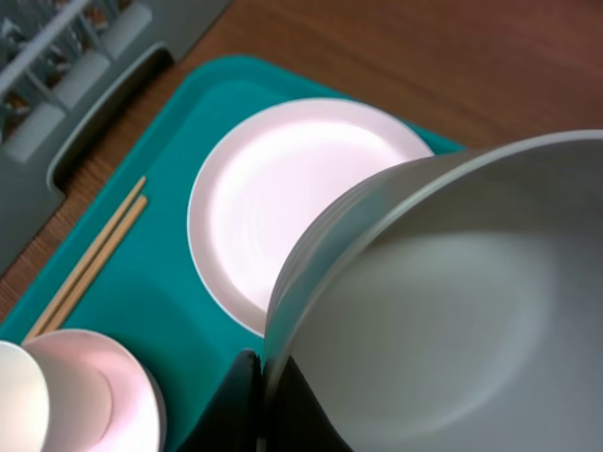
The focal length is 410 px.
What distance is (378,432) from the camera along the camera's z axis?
0.461ft

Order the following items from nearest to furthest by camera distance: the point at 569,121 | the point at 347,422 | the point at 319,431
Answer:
the point at 319,431
the point at 347,422
the point at 569,121

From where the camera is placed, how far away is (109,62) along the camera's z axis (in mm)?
298

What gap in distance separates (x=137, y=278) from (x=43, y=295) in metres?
0.070

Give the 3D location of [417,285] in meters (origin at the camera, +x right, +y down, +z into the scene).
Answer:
(0.040, 0.021, 0.147)

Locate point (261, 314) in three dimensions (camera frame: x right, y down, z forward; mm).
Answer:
(-27, 59, 272)

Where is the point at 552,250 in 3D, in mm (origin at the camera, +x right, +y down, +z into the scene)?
(82, 8, 142)

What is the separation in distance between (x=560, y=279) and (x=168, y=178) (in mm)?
267

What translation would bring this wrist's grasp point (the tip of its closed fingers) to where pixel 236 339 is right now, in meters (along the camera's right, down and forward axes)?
(-0.036, 0.044, 0.184)

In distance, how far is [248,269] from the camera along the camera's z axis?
28.5 cm

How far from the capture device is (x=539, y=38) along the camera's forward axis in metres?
0.358

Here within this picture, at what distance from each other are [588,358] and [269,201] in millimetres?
210

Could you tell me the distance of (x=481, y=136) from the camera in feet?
1.078

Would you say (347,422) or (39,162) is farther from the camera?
(39,162)

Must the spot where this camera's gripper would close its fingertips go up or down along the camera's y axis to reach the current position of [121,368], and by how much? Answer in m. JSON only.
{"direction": "down", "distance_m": 0.052}

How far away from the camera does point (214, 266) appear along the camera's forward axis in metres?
0.281

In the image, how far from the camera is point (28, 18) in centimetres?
33.6

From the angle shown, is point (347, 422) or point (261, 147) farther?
point (261, 147)

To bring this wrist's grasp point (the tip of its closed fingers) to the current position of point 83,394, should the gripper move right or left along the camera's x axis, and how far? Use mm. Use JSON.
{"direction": "left", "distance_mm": 115}

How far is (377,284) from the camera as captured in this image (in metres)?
0.145

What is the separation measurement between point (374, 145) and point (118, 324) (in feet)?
0.751

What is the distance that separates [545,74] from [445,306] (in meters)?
0.288

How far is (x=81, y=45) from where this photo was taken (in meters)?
0.278

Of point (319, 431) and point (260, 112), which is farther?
point (260, 112)

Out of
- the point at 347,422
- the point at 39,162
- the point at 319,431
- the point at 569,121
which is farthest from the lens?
the point at 569,121

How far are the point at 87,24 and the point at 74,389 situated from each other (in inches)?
9.36

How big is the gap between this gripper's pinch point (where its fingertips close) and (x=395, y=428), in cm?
7.2
